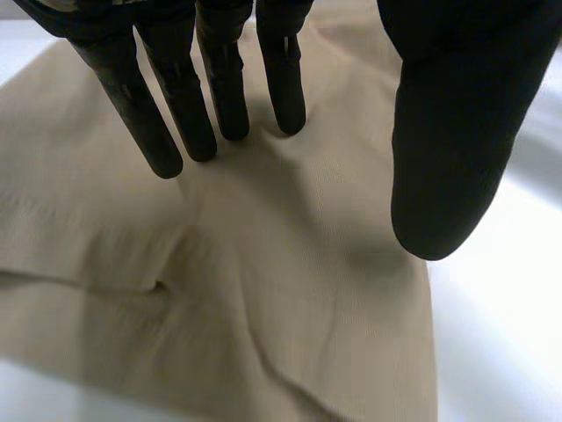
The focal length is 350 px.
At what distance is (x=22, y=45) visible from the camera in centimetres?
49.3

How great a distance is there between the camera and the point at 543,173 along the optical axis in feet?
0.936

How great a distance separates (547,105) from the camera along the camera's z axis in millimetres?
385

